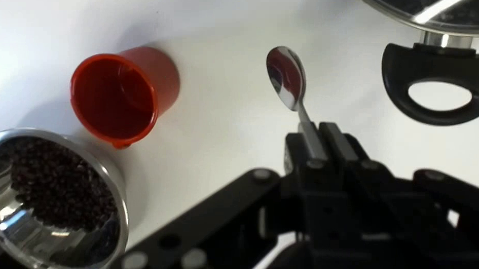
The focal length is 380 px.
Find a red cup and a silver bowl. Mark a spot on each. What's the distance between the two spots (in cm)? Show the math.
Red cup: at (123, 83), depth ≈ 43.0 cm
Silver bowl: at (66, 254), depth ≈ 48.2 cm
Difference across the image ≈ 23.4 cm
Depth difference = 48.2 - 43.0 = 5.2 cm
Total distance = √(difference across the image² + depth difference²) = √(23.4² + 5.2²) = 24.0 cm
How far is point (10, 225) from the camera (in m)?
0.471
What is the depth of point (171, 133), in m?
0.452
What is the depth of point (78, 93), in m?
0.368
